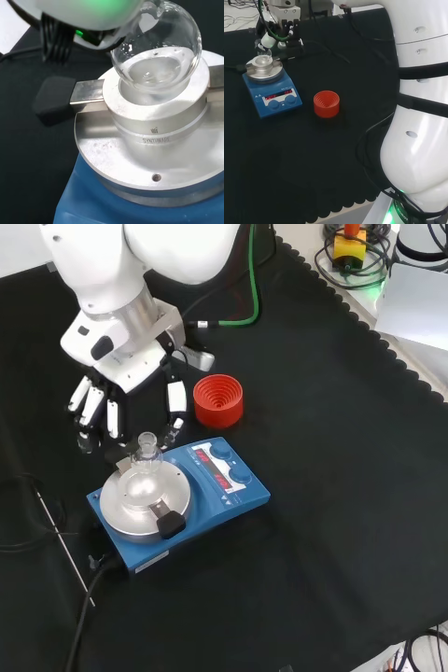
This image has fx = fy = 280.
What's the depth to the blue heater located at (162, 187)? Roughly is fine.
Close to 7 inches.

Compared with point (3, 17), is point (23, 122) closer to the camera?
Yes

Compute the depth of point (128, 87) in camera coordinates. Roughly is fine.
Somewhere near 8 inches.

What is the Euclidean distance between point (73, 69) and the blue heater located at (162, 187)? Roughly is fine.
About 12 inches apart.

Calculate the distance from point (23, 122) to point (3, 17). Roughly is fine.
The distance is about 91 inches.

How distant is point (65, 196) from point (128, 87)? Roughly is fine.
Estimated: 4 inches.

